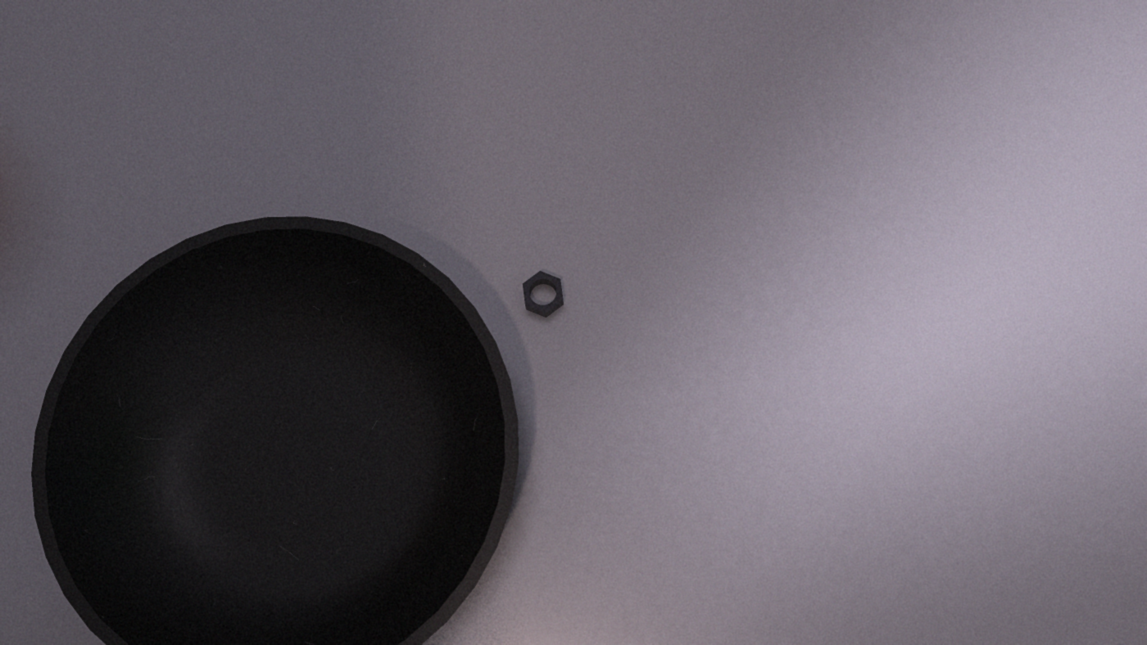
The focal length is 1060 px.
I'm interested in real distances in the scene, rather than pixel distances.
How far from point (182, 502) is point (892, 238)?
7.40 inches

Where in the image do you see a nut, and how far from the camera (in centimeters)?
(538, 281), 26.7 centimeters

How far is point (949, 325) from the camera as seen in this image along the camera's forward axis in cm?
26.8

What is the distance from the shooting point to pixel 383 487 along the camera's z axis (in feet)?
0.84

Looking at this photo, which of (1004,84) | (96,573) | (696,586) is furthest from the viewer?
(1004,84)

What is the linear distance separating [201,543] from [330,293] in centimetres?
6.6

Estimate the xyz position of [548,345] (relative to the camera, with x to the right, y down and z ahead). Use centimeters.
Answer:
(-0.6, 0.6, 26.7)

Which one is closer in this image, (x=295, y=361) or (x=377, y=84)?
(x=295, y=361)

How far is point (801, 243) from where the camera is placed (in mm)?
273

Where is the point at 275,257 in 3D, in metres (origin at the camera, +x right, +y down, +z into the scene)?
(-0.070, -0.015, 0.250)

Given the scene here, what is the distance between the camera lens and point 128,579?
23.6cm

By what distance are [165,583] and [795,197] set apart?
180 millimetres

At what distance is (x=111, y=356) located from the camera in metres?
0.24

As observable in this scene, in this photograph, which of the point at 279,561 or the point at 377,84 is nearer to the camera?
the point at 279,561

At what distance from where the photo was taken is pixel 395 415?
0.26 m

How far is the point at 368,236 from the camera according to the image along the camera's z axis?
0.796 ft

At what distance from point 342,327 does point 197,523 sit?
0.190 ft

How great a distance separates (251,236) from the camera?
244 mm
